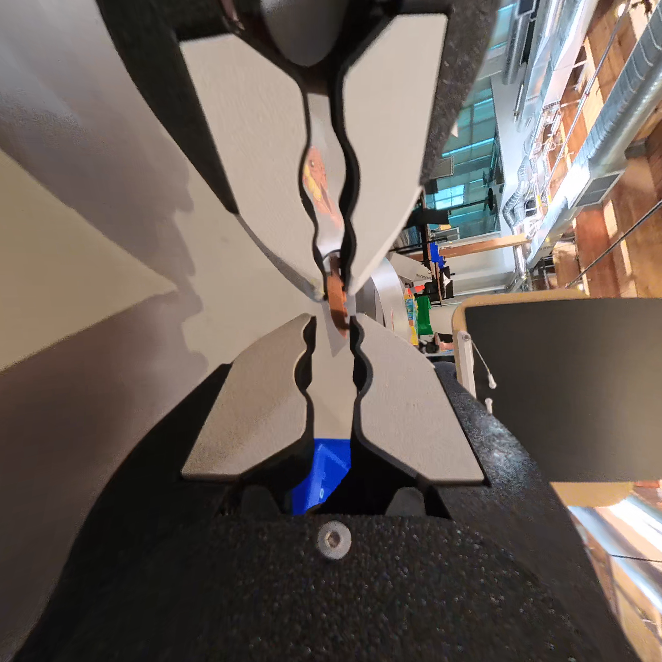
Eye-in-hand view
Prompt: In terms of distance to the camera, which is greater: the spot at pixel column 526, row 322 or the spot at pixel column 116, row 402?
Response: the spot at pixel column 526, row 322

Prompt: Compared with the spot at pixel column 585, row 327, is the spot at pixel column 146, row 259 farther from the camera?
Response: no

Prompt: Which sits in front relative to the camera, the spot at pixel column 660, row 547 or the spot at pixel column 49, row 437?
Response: the spot at pixel column 49, row 437

